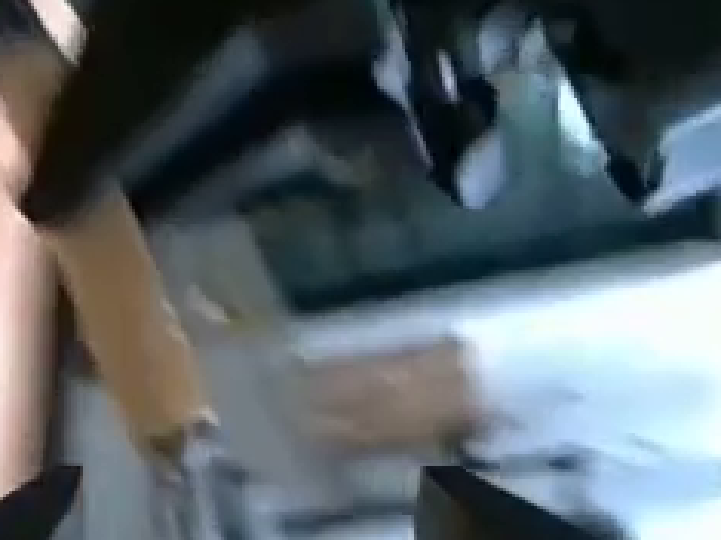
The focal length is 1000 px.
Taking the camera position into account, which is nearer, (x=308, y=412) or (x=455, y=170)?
(x=455, y=170)

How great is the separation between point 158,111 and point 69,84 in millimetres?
21

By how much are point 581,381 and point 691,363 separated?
51.0 centimetres

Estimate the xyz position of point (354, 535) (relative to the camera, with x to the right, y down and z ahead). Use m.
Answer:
(-0.038, 1.182, 4.423)

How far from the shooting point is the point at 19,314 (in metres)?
0.570

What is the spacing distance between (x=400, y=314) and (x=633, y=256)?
116.6 cm

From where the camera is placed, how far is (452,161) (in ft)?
0.805

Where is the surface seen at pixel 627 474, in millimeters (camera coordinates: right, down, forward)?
(1259, 997, 5063)

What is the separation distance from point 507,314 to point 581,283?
0.383 meters

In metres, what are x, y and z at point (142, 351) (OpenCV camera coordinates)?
(-0.041, 0.015, 0.182)

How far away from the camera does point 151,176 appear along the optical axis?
0.653 feet

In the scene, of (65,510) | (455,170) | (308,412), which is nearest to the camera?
(65,510)

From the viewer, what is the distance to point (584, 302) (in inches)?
206.12

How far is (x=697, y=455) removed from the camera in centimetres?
504.7

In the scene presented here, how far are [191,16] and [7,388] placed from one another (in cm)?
41.0

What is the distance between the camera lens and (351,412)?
5284 mm

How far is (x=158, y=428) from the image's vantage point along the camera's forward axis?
0.581 ft

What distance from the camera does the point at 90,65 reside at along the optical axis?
18.2cm

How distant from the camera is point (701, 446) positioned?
5.027 m

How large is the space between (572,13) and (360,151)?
51 mm

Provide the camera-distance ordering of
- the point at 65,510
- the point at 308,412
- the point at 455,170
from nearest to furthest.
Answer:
the point at 65,510, the point at 455,170, the point at 308,412
